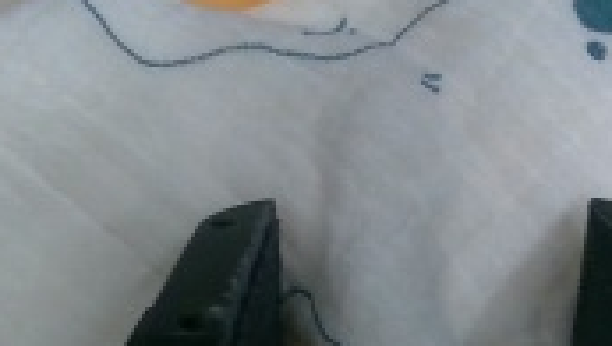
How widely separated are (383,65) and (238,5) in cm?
2.5

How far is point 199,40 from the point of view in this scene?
4.54 inches

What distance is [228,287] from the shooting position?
0.07 meters

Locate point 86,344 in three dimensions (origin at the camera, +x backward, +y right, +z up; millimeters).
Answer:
(-101, -28, -22)

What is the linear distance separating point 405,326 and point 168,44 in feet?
0.18

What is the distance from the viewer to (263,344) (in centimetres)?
8.0

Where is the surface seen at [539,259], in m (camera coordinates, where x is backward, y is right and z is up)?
(-0.097, 0.030, -0.011)

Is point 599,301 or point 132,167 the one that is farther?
point 132,167

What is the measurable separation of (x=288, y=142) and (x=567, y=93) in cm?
4.2

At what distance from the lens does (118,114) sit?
4.35 inches

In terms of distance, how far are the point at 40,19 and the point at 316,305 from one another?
6.1 cm

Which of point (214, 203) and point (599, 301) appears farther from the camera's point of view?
point (214, 203)

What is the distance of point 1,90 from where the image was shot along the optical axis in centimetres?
11.3

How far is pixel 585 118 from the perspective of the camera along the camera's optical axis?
10.9 cm

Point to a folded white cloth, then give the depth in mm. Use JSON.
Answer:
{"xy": [394, 128], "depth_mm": 106}

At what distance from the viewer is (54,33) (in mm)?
115

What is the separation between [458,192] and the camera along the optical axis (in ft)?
0.34

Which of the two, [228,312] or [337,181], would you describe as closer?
[228,312]
